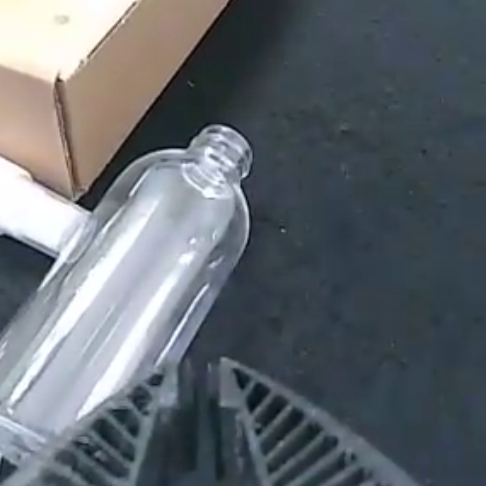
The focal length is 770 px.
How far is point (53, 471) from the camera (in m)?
0.106
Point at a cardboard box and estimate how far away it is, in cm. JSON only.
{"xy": [28, 38], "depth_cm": 27.3}
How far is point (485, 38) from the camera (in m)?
0.291
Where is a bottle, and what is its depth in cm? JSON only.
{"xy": [120, 307], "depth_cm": 18.7}
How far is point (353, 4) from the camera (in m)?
0.296
